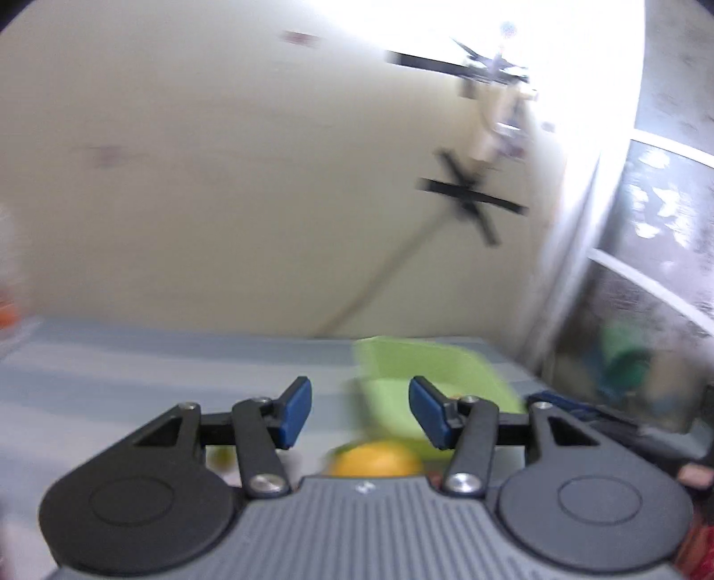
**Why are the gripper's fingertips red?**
They aren't red; the gripper's fingertips are blue.

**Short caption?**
Gripper facing a blurry striped tabletop

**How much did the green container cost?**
I can't tell its price from the photo.

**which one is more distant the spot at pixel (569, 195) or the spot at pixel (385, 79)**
spot at pixel (569, 195)

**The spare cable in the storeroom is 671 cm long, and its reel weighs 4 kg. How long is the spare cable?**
The spare cable is 671 cm long.

